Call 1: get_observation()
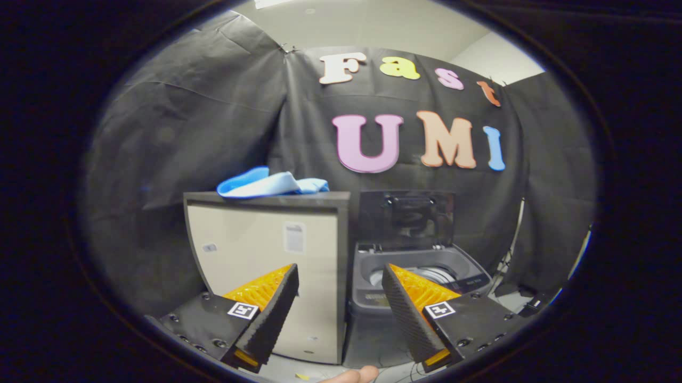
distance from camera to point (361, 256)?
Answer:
I'd say 51.4 centimeters.
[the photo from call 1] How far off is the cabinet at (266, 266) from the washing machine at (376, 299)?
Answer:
About 24.5 centimeters.
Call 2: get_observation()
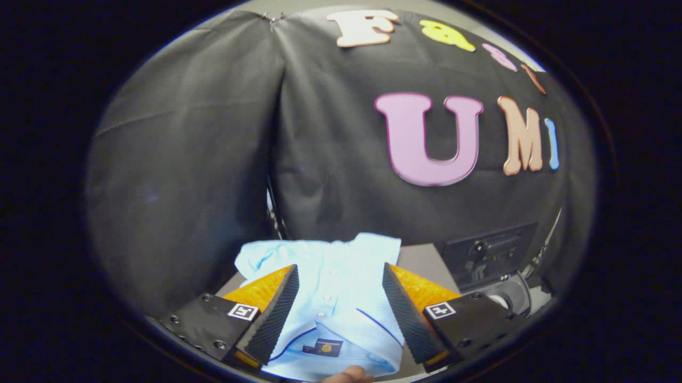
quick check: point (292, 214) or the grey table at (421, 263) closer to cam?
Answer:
The grey table at (421, 263) is nearer the lens.
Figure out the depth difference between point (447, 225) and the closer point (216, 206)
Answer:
21.2 centimeters farther.
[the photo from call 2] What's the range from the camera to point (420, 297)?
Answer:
Point (420, 297) sits about 8.0 centimeters away.
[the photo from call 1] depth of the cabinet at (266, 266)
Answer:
It's roughly 28.6 centimeters from the lens.
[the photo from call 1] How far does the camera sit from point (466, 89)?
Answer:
Maybe 62.6 centimeters.
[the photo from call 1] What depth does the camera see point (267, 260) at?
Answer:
About 28.4 centimeters from the camera.
